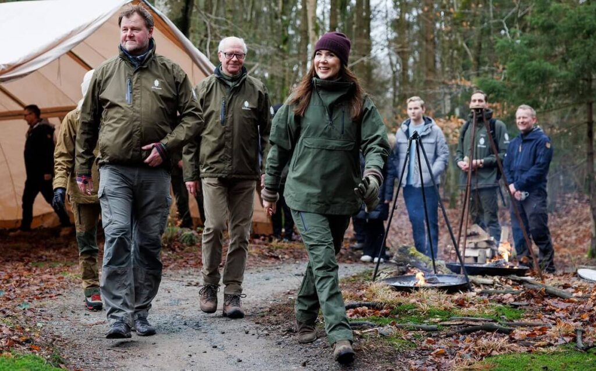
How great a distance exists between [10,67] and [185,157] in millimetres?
2848

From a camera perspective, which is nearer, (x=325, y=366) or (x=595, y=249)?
(x=325, y=366)

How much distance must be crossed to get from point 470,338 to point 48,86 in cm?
924

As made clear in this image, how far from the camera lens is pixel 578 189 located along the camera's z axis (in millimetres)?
21438

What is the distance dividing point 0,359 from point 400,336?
260 cm

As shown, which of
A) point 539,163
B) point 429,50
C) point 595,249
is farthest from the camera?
point 429,50

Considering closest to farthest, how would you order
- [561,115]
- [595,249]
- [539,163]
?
[539,163]
[595,249]
[561,115]

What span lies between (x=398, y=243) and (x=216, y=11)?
9.65 metres

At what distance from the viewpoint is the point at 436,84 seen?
68.9 feet

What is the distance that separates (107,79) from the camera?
4.86 meters

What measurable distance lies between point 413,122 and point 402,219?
1362 centimetres

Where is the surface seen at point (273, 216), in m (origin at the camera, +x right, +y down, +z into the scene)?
(-0.41, 0.52, 11.27)

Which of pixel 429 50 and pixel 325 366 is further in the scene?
pixel 429 50

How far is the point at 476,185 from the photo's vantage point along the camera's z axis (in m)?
9.00

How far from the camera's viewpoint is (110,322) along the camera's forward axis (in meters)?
4.71

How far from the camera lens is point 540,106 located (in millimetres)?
13539

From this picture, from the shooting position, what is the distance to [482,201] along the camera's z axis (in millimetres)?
9789

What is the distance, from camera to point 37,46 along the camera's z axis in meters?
7.81

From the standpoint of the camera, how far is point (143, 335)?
4961mm

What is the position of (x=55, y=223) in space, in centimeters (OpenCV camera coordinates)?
(-470, 74, 1304)

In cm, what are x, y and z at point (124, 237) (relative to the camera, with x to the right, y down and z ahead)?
(-122, 37, 473)

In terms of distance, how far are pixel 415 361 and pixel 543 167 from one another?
5.58m

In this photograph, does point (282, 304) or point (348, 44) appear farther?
point (282, 304)
